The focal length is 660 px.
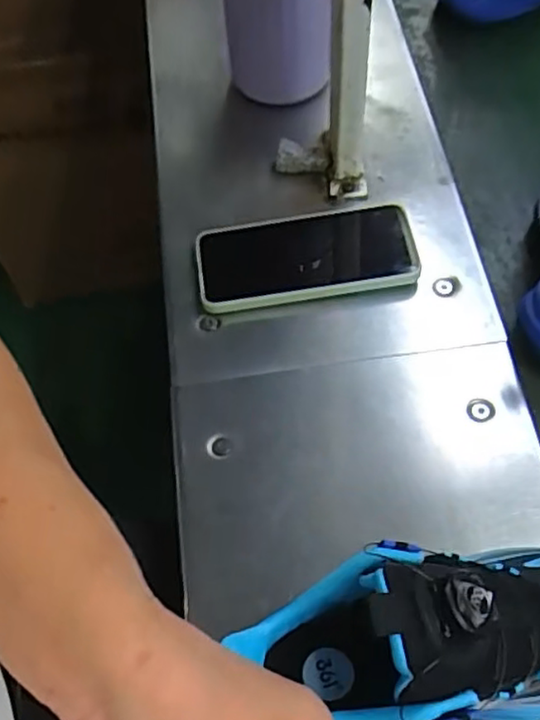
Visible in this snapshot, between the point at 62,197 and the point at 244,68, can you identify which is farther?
the point at 62,197

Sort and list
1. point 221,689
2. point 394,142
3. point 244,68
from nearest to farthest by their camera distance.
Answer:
point 221,689 < point 394,142 < point 244,68

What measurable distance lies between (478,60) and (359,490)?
495 mm

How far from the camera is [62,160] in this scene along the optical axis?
1123 mm

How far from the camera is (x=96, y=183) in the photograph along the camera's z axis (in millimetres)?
1203

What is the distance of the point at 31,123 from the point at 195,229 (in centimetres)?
64.9

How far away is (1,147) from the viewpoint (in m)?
1.14

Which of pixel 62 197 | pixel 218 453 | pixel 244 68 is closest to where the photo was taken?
pixel 218 453

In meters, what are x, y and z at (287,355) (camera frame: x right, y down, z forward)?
(0.013, 0.001, 0.488)

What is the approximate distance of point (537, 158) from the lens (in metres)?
0.60

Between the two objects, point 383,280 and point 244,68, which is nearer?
point 383,280

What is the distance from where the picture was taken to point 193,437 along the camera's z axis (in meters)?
0.45

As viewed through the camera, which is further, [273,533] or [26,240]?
[26,240]

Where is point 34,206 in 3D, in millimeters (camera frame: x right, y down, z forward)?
(-405, -247, 1240)

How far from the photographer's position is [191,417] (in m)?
0.46

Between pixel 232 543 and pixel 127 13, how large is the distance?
3.156 ft

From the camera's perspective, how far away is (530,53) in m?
0.71

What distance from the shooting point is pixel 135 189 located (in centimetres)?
119.4

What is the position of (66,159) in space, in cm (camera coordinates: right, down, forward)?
(-31.1, -29.1, 112.0)

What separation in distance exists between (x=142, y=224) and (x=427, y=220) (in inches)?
31.30

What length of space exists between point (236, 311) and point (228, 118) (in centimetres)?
23.4

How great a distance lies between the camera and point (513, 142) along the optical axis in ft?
2.06

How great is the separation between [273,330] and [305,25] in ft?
0.89
